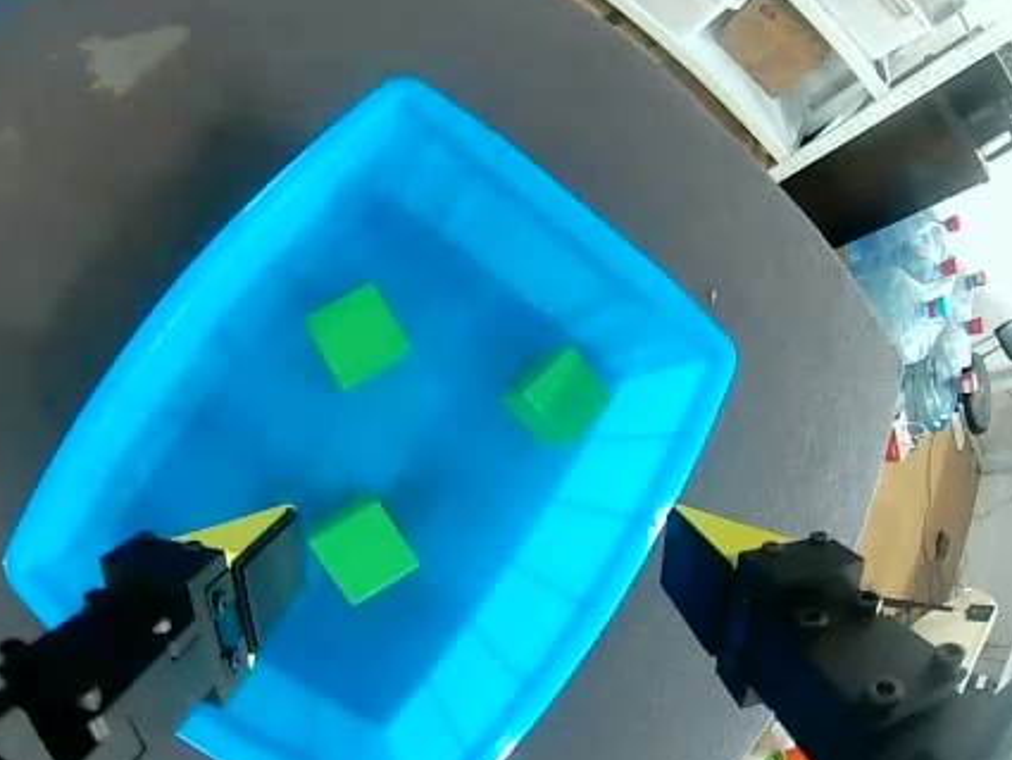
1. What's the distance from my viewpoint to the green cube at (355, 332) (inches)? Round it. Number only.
7
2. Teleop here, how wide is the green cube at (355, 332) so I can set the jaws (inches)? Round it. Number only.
1
